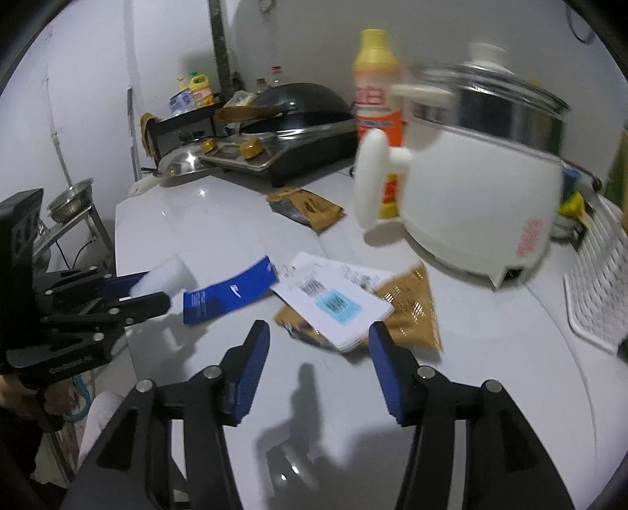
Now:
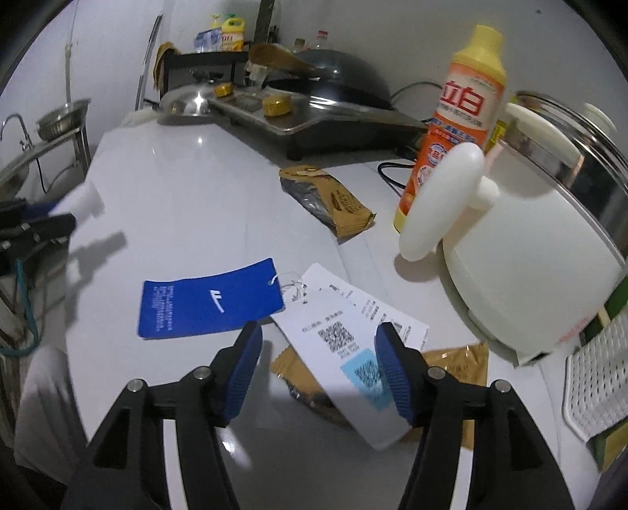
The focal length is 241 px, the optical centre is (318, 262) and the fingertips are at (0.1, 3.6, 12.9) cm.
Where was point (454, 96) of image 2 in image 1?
[362, 97]
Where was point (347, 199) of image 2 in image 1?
[319, 203]
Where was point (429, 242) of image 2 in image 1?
[370, 214]
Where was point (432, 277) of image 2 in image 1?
[397, 240]
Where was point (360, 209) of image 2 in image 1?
[331, 207]
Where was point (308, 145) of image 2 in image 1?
[286, 171]
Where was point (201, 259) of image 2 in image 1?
[219, 269]
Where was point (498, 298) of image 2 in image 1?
[448, 236]
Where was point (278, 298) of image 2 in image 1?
[275, 278]
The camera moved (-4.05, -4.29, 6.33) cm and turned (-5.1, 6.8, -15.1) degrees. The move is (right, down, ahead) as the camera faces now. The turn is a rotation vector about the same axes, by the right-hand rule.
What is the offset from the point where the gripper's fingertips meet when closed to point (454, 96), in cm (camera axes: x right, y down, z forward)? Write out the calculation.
Match in image 1: (362, 97)
Lens distortion: too large to triangulate
Depth: about 13.6 cm
Right of the camera: about 11.0 cm
Down from the camera: about -13.4 cm
Offset = (right, down, depth) - fingertips = (11.0, -13.4, 13.6) - (0.1, 3.6, 12.9) = (10.9, -17.0, 0.7) cm
If I closed now, would that point be between the fingertips? no
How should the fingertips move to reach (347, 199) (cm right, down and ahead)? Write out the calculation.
Match in image 1: (319, 203)
Lens distortion: small
Corrected for the turn = (319, 203) rotated by (5.1, -6.8, 15.1) degrees = (309, 178)
Disparity in x = 309 - 347 = -38 px
Pixels from centre = 309 - 318 = -9 px
Depth = (focal length * move right - pixels from centre * move ahead) / disparity = (241 * (-4.05) - (-9) * 6.33) / (-38) = (-976.05 - (-56.97)) / (-38) = -919.08 / (-38) = 24.2 cm
Right of the camera: about 3.0 cm
Down from the camera: about -6.5 cm
Offset = (right, down, depth) - fingertips = (3.0, -6.5, 24.2) - (0.1, 3.6, 12.9) = (2.9, -10.1, 11.3) cm
If I closed now, would that point be between the fingertips? no
